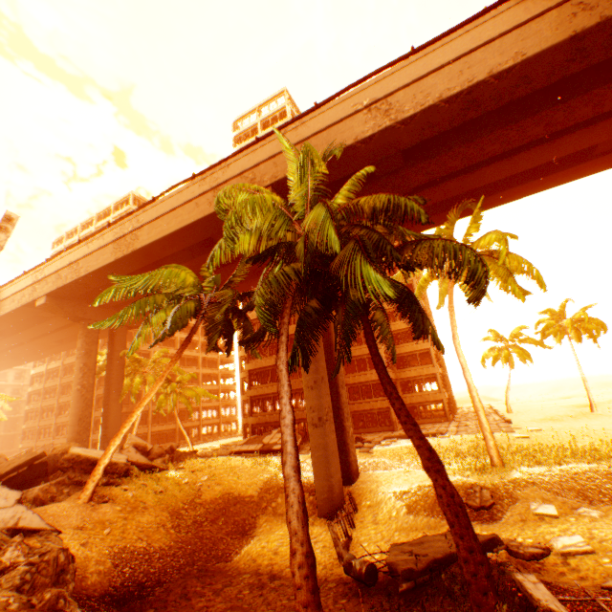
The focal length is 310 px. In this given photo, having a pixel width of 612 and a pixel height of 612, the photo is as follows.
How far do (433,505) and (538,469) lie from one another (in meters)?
5.68

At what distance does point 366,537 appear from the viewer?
1291cm

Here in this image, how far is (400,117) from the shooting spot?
47.6 feet

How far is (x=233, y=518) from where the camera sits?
15.5m

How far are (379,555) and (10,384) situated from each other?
78592mm

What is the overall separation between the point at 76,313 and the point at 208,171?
2044 cm

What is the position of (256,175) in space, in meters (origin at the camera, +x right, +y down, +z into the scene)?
(-2.89, -7.65, 17.94)

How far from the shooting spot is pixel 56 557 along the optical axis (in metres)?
8.21

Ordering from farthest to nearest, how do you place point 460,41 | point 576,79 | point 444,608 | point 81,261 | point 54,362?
point 54,362
point 81,261
point 576,79
point 460,41
point 444,608

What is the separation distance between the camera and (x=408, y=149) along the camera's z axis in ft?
58.1

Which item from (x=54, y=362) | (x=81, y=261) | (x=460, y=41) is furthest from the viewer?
(x=54, y=362)

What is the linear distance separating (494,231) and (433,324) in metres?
36.8

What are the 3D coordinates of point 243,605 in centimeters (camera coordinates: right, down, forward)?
(-180, 863, 881)

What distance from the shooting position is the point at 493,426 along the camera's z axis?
26.6 m

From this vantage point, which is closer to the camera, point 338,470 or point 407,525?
point 407,525

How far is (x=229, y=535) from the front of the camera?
47.5 feet

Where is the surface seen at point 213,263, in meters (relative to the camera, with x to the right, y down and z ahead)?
(-2.93, -1.35, 9.71)

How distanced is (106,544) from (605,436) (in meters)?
27.2

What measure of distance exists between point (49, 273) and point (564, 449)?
130 ft

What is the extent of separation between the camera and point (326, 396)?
695 inches

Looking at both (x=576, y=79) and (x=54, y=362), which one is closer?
(x=576, y=79)

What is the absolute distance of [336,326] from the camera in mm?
11773

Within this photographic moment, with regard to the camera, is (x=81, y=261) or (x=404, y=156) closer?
(x=404, y=156)
